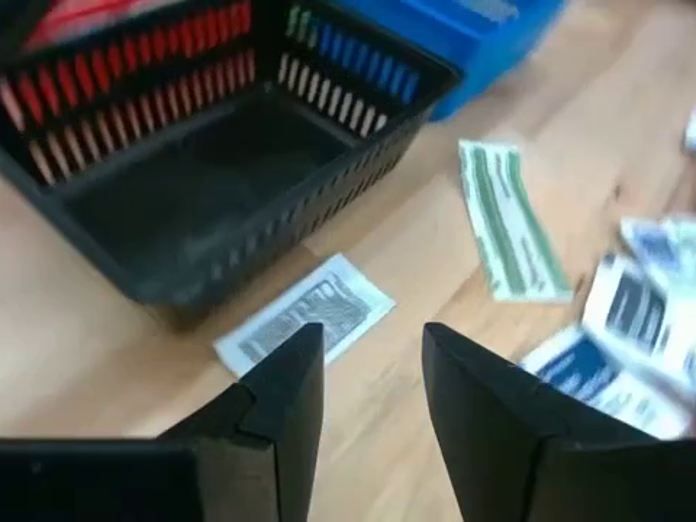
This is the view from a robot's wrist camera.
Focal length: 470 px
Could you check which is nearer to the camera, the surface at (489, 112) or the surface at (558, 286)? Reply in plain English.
Looking at the surface at (489, 112) and the surface at (558, 286), the camera sits closer to the surface at (558, 286).
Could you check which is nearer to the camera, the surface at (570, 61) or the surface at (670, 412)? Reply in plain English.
Looking at the surface at (570, 61) and the surface at (670, 412), the camera sits closer to the surface at (670, 412).
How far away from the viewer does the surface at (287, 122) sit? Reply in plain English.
The estimated depth of the surface at (287, 122) from the camera is 23.3 centimeters.
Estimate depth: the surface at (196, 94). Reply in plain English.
Measured from the camera, the surface at (196, 94) is 21.7 centimeters away.
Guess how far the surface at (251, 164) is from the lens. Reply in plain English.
Along the camera's viewing axis, the surface at (251, 164) is 21.2 centimeters out.
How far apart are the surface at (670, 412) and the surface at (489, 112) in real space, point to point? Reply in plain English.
distance from the surface at (670, 412) to the surface at (489, 112) is roughly 17.7 centimeters
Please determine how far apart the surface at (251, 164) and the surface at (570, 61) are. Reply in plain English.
distance from the surface at (251, 164) to the surface at (570, 61) is roughly 24.8 centimeters
